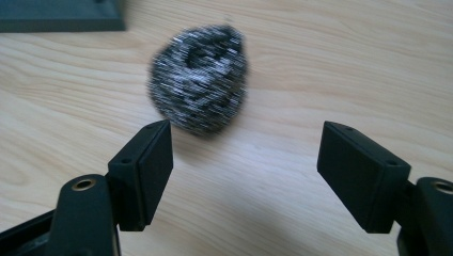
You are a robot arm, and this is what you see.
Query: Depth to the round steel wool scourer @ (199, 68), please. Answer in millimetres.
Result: 126 millimetres
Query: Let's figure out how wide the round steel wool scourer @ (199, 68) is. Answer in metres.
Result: 0.055 metres
